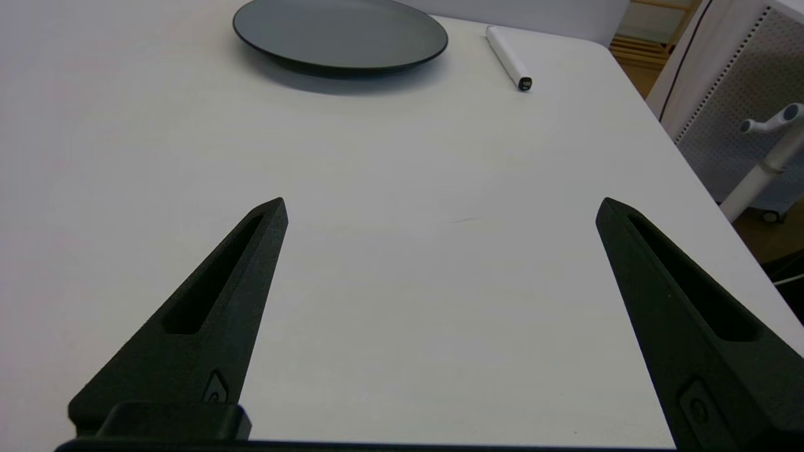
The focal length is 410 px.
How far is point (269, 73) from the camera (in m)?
0.392
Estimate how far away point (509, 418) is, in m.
0.173
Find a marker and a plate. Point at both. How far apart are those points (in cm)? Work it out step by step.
Marker: at (509, 57), depth ~ 45.6 cm
Plate: at (339, 31), depth ~ 46.3 cm
Gap in the image plane ~ 19.5 cm
Depth gap = 46.3 - 45.6 = 0.7 cm
Distance = sqrt(gap in the image plane**2 + depth gap**2) = sqrt(19.5**2 + 0.7**2) = 19.5 cm
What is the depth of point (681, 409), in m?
0.083
